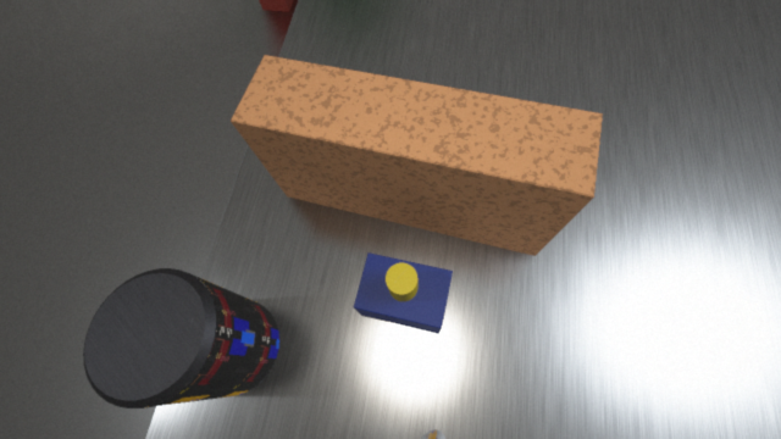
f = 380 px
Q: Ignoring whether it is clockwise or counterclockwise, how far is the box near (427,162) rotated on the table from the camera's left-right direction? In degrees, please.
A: 16
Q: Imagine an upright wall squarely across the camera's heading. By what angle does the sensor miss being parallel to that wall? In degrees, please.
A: 68
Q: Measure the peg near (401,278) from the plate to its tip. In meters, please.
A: 0.028
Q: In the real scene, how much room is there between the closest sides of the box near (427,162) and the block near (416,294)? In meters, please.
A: 0.041
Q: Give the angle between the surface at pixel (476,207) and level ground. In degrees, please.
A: 90
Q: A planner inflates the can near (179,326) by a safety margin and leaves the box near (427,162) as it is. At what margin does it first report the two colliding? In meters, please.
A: 0.098
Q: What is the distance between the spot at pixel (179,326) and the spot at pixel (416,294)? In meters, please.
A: 0.147
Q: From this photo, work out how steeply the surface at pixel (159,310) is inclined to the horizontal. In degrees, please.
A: 0
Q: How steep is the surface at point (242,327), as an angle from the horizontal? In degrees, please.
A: 90
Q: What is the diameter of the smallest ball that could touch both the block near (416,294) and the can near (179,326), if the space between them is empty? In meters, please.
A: 0.067
